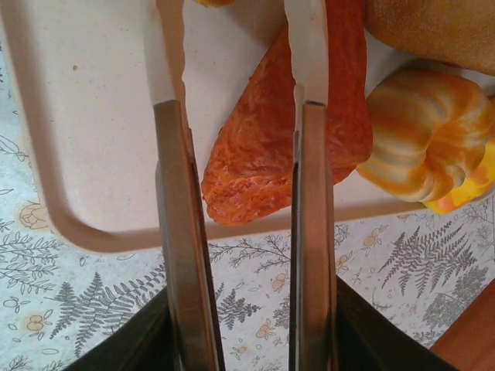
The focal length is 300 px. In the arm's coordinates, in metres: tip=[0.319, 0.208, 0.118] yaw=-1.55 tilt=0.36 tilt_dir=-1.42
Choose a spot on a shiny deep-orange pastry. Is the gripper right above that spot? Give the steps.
Shiny deep-orange pastry: pixel (248, 171)
Spot straight below the gripper: (254, 289)
Gap right in the image ≈ 0.023 m
Gap up in the image ≈ 0.013 m
Image right, in the arm's axes = (cos(yaw), sin(yaw)) = (cos(-1.55), sin(-1.55)) = (0.021, -1.000)
Image up, in the arm's axes = (-sin(yaw), cos(yaw)) = (1.000, 0.021)
Move = gap right × image right + gap up × image up = 0.023 × (0.021, -1.000) + 0.013 × (1.000, 0.021) = (0.013, -0.023) m
Target = tip + move = (0.319, 0.208) + (0.013, -0.023) = (0.332, 0.185) m
Length of the move = √(0.013² + (-0.023)²) = 0.026 m
Lined up (within 0.02 m)? 0.026 ≥ 0.02, so no
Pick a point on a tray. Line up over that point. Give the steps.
Tray: pixel (74, 50)
Spot straight below the gripper: (254, 289)
Gap right in the image ≈ -0.050 m
Gap up in the image ≈ 0.072 m
Image right, in the arm's axes = (cos(yaw), sin(yaw)) = (cos(-1.55), sin(-1.55)) = (0.021, -1.000)
Image up, in the arm's axes = (-sin(yaw), cos(yaw)) = (1.000, 0.021)
Move = gap right × image right + gap up × image up = -0.050 × (0.021, -1.000) + 0.072 × (1.000, 0.021) = (0.071, 0.052) m
Target = tip + move = (0.319, 0.208) + (0.071, 0.052) = (0.390, 0.260) m
Length of the move = √(0.071² + 0.052²) = 0.088 m
Lined up before the move (within 0.02 m)? 0.088 ≥ 0.02, so no
